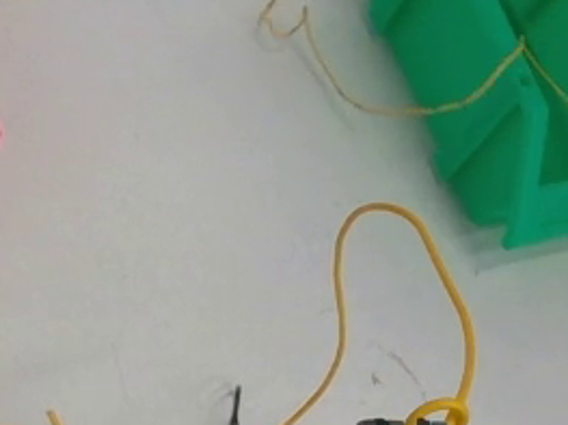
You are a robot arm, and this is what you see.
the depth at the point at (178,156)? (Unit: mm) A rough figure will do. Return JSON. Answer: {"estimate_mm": 417}
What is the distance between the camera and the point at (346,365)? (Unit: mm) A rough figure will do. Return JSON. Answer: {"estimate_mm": 393}
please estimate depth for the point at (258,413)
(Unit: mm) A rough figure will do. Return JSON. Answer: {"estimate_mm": 367}
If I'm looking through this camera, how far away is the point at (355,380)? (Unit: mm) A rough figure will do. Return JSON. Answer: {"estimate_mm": 390}
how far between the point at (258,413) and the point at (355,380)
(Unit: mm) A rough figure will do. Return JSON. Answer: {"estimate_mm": 47}
